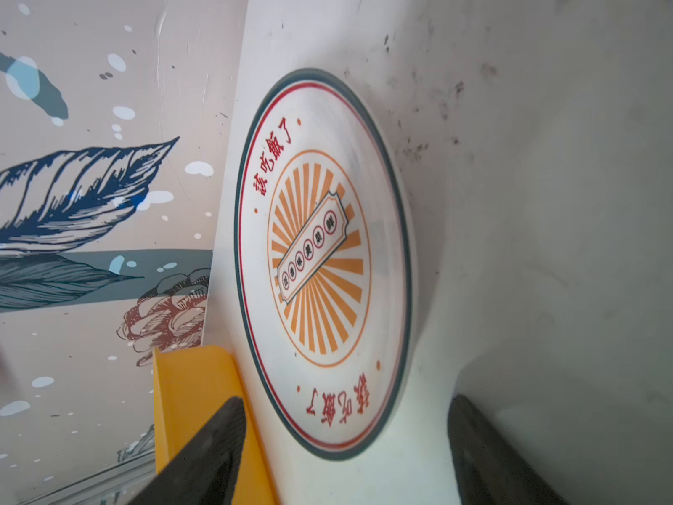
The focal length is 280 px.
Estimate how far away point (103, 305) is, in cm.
37.3
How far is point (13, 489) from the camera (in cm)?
52.5
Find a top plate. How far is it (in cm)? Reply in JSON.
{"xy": [322, 248], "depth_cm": 14.9}
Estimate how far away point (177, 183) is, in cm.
31.4
